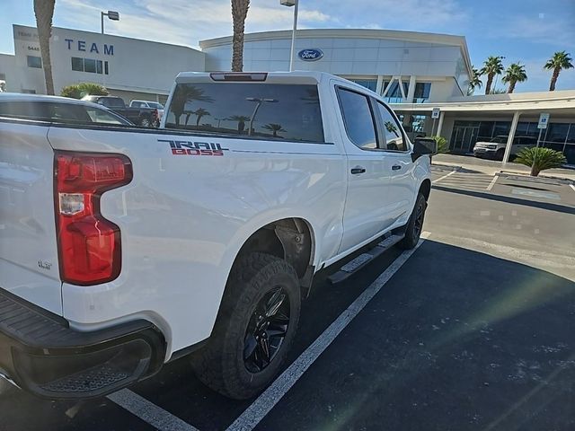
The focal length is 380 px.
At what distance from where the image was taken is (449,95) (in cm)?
3812

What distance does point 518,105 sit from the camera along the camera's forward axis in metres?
25.2

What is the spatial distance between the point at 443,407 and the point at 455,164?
23.2 metres

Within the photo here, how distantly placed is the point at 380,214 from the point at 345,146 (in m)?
1.20

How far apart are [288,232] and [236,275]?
73 centimetres

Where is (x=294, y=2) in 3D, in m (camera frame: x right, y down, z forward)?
(0.29, -9.05, 16.31)

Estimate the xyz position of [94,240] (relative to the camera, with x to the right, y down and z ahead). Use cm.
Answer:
(-75, 10, 150)

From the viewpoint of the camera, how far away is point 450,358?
3.13 meters

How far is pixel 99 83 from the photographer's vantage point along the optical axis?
137 ft

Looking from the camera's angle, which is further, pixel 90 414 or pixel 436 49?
pixel 436 49

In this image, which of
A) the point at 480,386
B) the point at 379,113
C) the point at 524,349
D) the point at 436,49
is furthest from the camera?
the point at 436,49

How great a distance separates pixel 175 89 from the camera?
368cm

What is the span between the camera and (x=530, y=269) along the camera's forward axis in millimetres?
5422

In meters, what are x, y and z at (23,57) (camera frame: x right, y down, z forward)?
(-27.08, -16.20, 39.50)

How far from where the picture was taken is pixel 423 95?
128ft

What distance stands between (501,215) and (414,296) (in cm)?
609

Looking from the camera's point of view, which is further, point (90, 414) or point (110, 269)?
point (90, 414)

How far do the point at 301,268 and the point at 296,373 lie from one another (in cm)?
77

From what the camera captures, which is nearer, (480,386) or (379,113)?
(480,386)

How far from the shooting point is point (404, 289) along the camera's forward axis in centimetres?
444

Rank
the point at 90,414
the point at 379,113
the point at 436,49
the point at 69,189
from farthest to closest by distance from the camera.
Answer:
1. the point at 436,49
2. the point at 379,113
3. the point at 90,414
4. the point at 69,189

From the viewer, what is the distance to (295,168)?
2.46 meters

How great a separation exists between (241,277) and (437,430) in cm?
151
